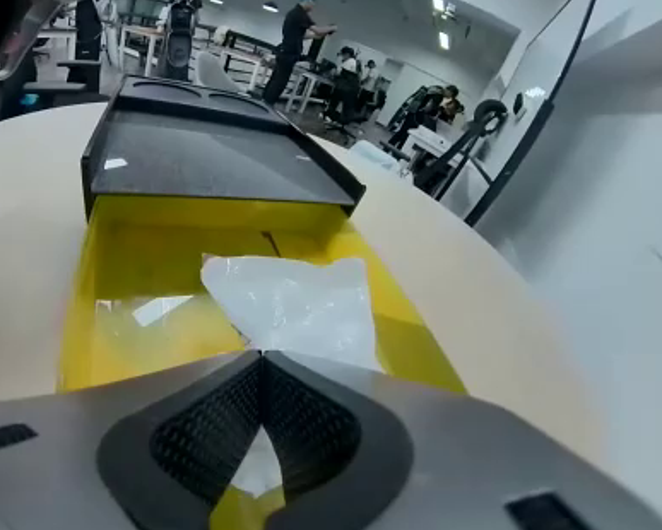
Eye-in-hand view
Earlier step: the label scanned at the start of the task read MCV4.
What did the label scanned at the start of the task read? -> The label read MCV4.
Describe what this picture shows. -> A gripper is held over an open yellow box with white and clear plastic items inside, on a pale table in a room where people are working in the background.
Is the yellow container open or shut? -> Open
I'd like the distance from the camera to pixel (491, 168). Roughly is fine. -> 92 cm.
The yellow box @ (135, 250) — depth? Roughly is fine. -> 15 cm.
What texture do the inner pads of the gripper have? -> A grid of small bumps or holes
